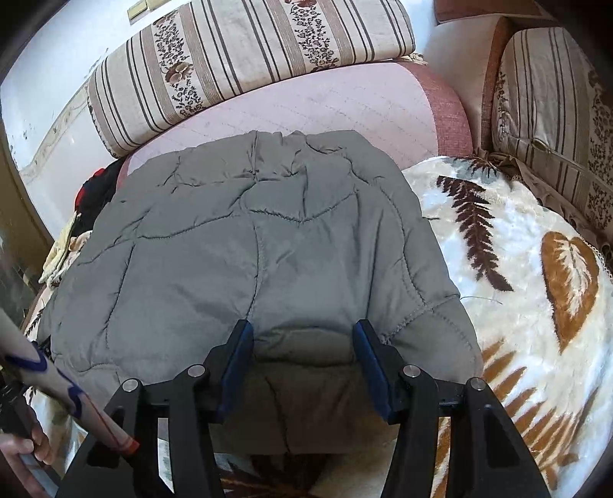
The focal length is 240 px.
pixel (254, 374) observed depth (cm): 10.4
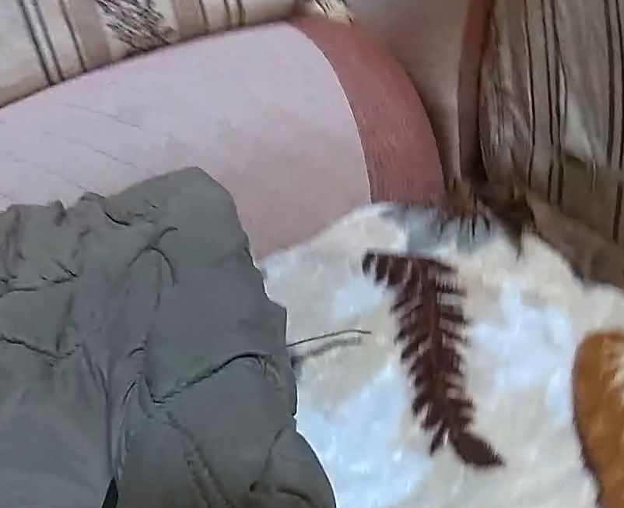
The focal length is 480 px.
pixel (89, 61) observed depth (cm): 41.9
